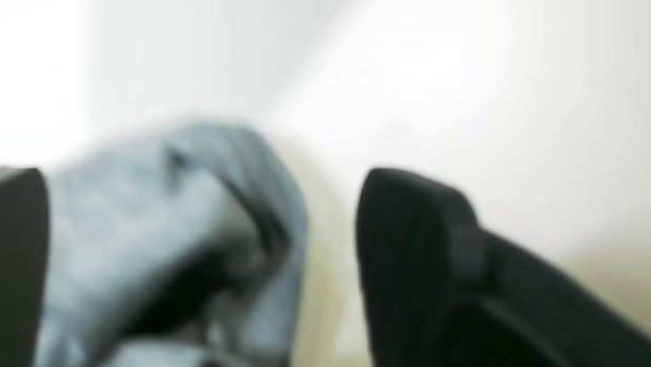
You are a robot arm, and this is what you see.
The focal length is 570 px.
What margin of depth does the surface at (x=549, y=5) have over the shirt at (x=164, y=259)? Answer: 8.0 centimetres
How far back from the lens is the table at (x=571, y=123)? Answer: 21.0 centimetres
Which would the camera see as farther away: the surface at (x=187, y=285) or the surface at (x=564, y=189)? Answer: the surface at (x=564, y=189)
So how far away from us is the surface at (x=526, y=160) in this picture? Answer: 20.8 centimetres
